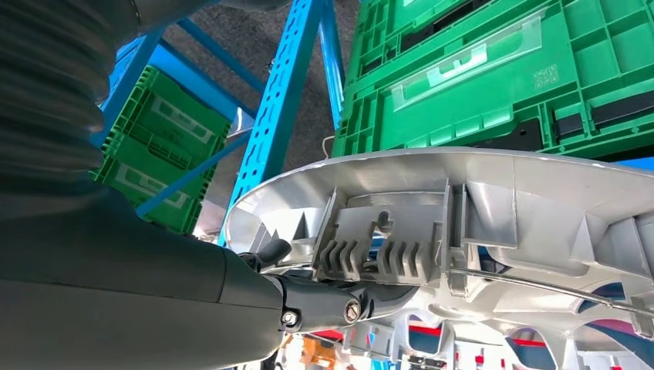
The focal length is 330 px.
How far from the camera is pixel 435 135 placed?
383 millimetres

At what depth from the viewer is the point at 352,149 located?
0.487 m

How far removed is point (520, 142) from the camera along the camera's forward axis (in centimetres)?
30.5

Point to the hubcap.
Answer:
(500, 208)
